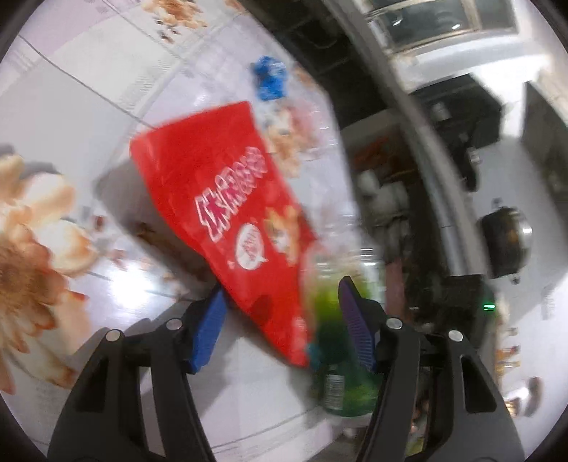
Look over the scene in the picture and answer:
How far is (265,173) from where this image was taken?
17.1 centimetres

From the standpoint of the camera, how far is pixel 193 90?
0.479 feet

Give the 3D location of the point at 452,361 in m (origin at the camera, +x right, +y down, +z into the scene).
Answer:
(0.057, 0.044, 0.049)

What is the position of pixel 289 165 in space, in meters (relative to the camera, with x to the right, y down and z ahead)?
(0.006, -0.073, 0.241)

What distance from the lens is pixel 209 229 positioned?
0.345ft

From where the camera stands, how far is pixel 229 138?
13.3 cm

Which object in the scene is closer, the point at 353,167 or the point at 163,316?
the point at 163,316

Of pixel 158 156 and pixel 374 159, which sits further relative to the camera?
pixel 374 159

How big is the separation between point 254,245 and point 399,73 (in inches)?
54.95

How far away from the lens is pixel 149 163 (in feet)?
0.254

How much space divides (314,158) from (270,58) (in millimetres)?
162

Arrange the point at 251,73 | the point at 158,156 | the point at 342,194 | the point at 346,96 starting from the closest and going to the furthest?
1. the point at 158,156
2. the point at 251,73
3. the point at 342,194
4. the point at 346,96

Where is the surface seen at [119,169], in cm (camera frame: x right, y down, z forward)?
(-8.6, -3.2, 8.9)

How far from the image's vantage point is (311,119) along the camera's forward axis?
0.360 meters

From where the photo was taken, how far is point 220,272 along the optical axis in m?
0.106

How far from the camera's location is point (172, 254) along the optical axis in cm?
10.7

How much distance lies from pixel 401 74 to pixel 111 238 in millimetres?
1448

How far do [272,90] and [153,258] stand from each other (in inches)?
9.33

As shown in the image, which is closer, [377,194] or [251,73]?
[251,73]

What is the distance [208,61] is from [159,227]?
185 mm

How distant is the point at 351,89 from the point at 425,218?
95.0cm

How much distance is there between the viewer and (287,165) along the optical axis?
0.782 feet

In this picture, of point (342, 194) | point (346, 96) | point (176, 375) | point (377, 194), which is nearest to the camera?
point (176, 375)
